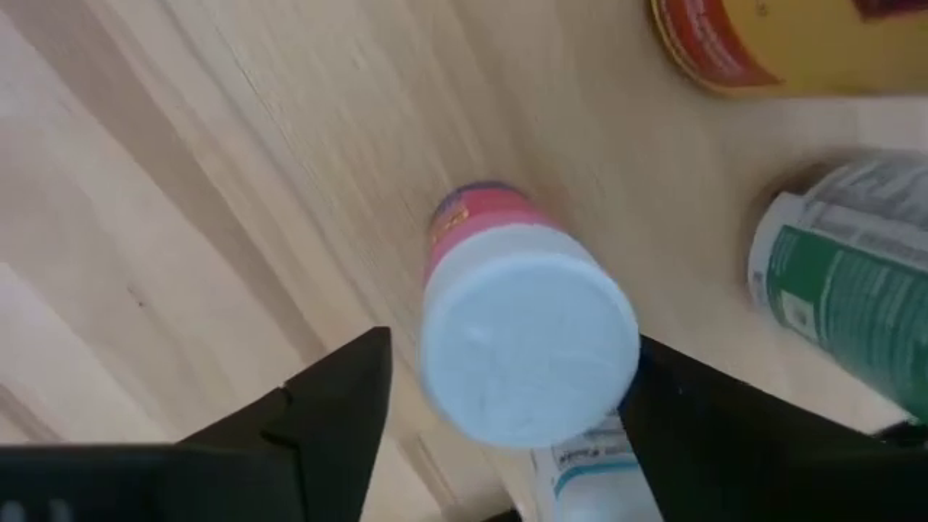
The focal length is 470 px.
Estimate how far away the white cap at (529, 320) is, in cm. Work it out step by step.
True size ≈ 4.0 cm
Endpoints: (529, 225), (529, 447)
Apparent size = 447 - 225 = 222 px
Distance from the camera = focal length × true size / apparent size = 470 × 4.0 / 222 = 8.5 cm
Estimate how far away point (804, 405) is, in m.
0.188
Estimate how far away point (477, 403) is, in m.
0.081
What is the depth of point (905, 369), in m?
0.104
